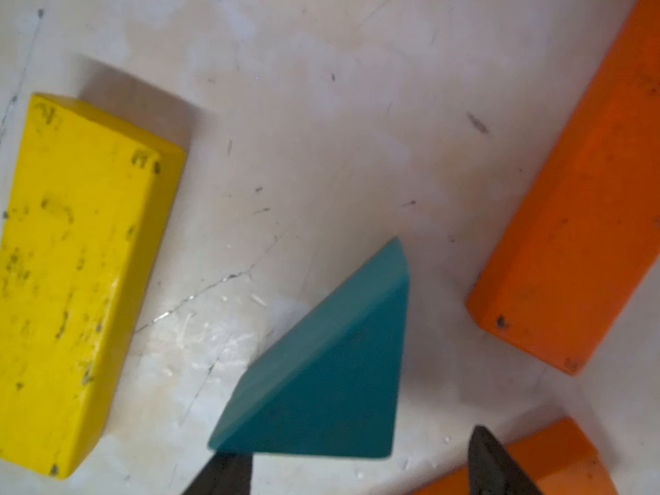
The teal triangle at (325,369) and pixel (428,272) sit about 0.040 meters from each other.
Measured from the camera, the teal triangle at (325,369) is 0.080 meters away.
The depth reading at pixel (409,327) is 0.106 meters.
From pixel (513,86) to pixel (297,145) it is 0.057 meters.
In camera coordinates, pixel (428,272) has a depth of 0.103 meters.
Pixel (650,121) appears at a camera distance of 0.081 meters.
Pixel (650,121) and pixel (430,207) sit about 0.052 meters from each other.
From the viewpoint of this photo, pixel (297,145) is 0.097 meters away.
